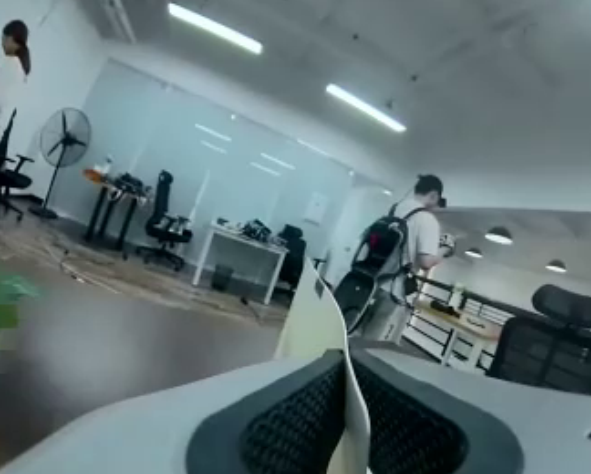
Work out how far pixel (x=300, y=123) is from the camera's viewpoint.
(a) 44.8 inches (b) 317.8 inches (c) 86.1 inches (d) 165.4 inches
(d) 165.4 inches
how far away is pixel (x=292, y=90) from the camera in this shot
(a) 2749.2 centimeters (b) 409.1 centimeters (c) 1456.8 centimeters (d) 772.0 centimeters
(b) 409.1 centimeters
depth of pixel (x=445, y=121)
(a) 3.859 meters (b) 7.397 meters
(a) 3.859 meters
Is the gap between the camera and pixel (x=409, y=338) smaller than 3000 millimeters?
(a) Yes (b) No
(b) No
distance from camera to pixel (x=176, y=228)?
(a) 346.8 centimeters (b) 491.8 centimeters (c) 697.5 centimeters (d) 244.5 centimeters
(a) 346.8 centimeters
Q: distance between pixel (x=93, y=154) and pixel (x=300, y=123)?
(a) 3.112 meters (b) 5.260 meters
(a) 3.112 meters
